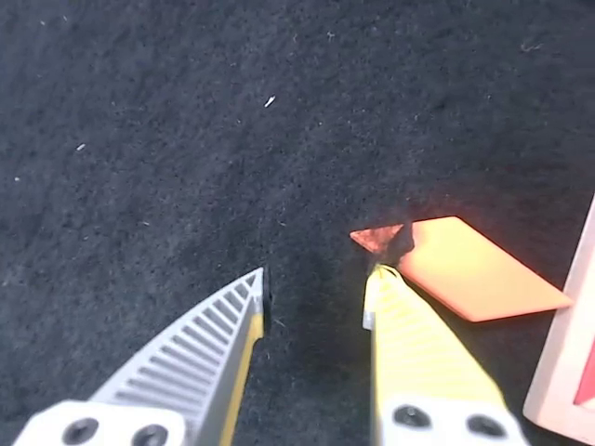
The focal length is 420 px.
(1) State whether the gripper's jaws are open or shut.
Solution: The gripper's jaws are open.
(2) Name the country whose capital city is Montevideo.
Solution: Uruguay
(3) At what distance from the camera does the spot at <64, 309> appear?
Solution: ~142 millimetres
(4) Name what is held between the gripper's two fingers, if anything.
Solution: nothing
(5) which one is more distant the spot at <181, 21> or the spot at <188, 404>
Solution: the spot at <181, 21>
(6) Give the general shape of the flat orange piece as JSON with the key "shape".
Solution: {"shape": "quadrilateral"}
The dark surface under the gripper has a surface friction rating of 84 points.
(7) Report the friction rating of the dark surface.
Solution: The dark surface has a friction rating of 84 points.
